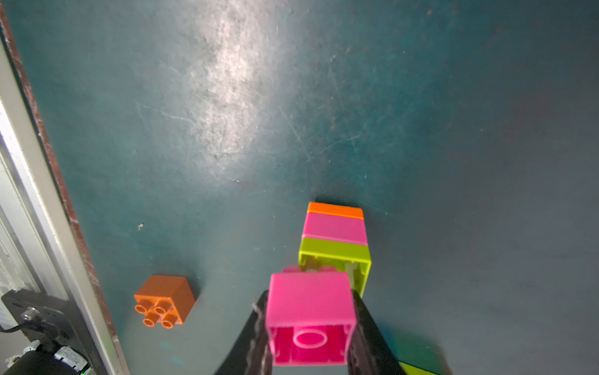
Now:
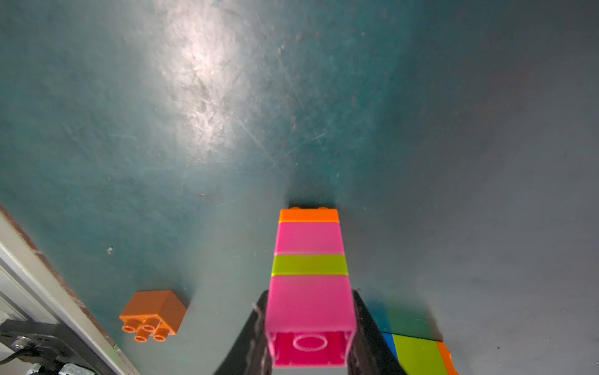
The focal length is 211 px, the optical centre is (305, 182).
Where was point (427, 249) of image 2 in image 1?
[444, 265]
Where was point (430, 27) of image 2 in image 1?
[462, 52]
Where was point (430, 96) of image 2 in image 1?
[458, 112]
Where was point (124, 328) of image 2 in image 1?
[136, 308]
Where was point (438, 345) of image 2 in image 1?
out of view
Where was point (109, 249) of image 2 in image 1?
[140, 226]
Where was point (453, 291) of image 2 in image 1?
[468, 317]
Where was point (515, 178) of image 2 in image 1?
[535, 199]
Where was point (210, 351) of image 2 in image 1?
[207, 355]
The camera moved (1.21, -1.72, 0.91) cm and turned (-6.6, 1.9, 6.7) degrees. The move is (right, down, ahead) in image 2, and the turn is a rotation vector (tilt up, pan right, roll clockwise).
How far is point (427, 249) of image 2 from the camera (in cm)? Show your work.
Same point in image 1: (444, 265)
Lens distortion: small
With the camera's turn undone = (444, 265) rotated by (6.6, -1.9, -6.7) degrees = (437, 221)
Parallax in y = 221 - 249 = -28 px
Pixels from centre = 221 - 182 = 39 px
Depth = (focal length * move down - pixels from centre * move ahead) / parallax = (211 * (-1.72) - 39 * 0.91) / (-28) = (-362.92 - 35.49) / (-28) = -398.41 / (-28) = 14.2 cm
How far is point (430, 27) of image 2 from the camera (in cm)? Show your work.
Same point in image 1: (462, 52)
Lens distortion: small, but non-square pixels can throw off triangulation
Depth: about 7.7 cm
